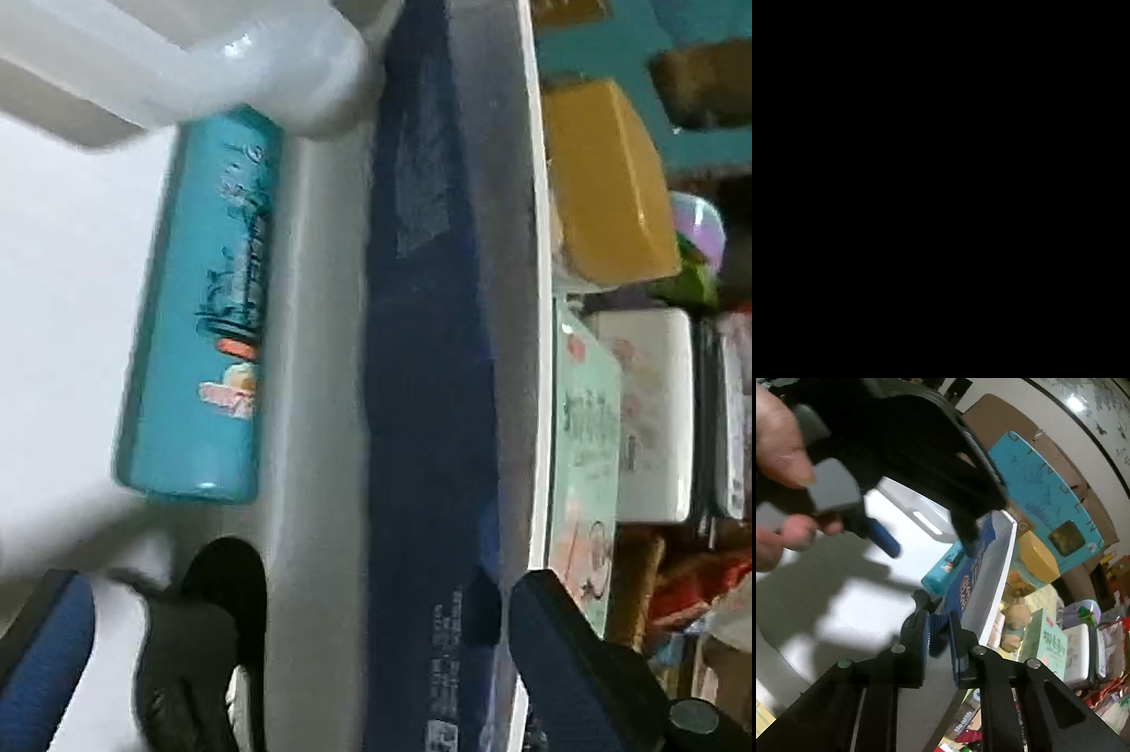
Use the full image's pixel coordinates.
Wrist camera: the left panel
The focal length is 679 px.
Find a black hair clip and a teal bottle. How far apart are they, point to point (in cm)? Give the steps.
Black hair clip: pixel (211, 673), depth ≈ 18.2 cm
Teal bottle: pixel (211, 312), depth ≈ 18.5 cm
Gap in the image plane ≈ 10.2 cm
Depth gap = 18.5 - 18.2 = 0.3 cm
Straight-line distance = √(gap in the image plane² + depth gap²) = √(10.2² + 0.3²) = 10.2 cm
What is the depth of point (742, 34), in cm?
20.2
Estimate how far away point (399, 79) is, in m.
0.19
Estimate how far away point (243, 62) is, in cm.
15.7
